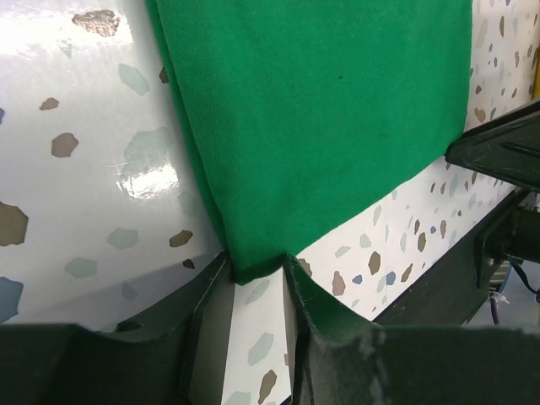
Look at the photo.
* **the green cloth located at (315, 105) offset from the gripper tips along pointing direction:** 6.1cm
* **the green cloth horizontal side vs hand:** right
